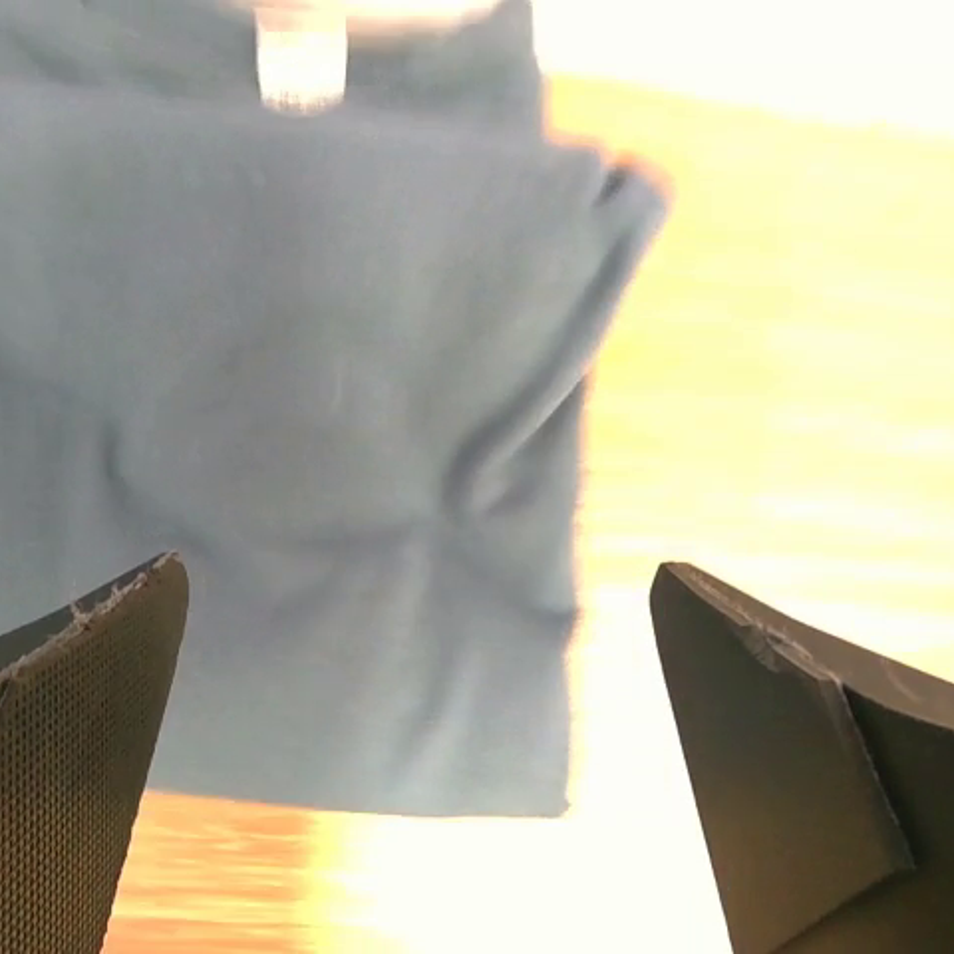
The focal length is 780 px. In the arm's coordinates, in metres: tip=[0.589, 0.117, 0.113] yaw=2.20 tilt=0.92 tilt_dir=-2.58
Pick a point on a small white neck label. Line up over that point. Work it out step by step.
Small white neck label: at (303, 44)
Going straight down, the gripper lands at: (398, 553)
Gap right in the image ≈ -0.032 m
Gap up in the image ≈ 0.160 m
Image right, in the arm's axes = (cos(yaw), sin(yaw)) = (cos(2.20), sin(2.20)) = (-0.589, 0.808)
Image up, in the arm's axes = (-sin(yaw), cos(yaw)) = (-0.808, -0.589)
Move = gap right * image right + gap up * image up = -0.032 * (-0.589, 0.808) + 0.160 * (-0.808, -0.589) = (-0.110, -0.120) m
New position = tip + move = (0.589, 0.117) + (-0.110, -0.120) = (0.479, -0.003) m
Distance to move = sqrt((-0.110)^2 + (-0.120)^2) = 0.163 m
Lined up already (within 0.02 m)? 0.163 >= 0.02, so no
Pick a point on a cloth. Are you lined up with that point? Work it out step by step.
Cloth: at (173, 317)
Going straight down, the gripper lands at: (398, 553)
Gap right in the image ≈ -0.070 m
Gap up in the image ≈ 0.072 m
Image right, in the arm's axes = (cos(yaw), sin(yaw)) = (cos(2.20), sin(2.20)) = (-0.589, 0.808)
Image up, in the arm's axes = (-sin(yaw), cos(yaw)) = (-0.808, -0.589)
Move = gap right * image right + gap up * image up = -0.070 * (-0.589, 0.808) + 0.072 * (-0.808, -0.589) = (-0.017, -0.099) m
New position = tip + move = (0.589, 0.117) + (-0.017, -0.099) = (0.572, 0.018) m
Distance to move = sqrt((-0.017)^2 + (-0.099)^2) = 0.100 m
Lined up (within 0.02 m)? 0.100 >= 0.02, so no
